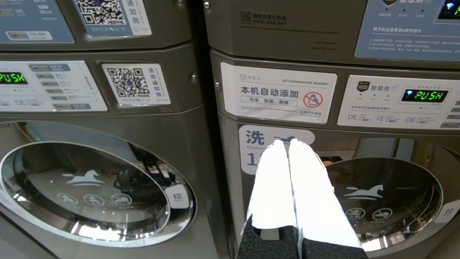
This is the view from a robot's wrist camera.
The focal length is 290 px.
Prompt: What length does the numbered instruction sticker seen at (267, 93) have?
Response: I'd say 18.9 cm.

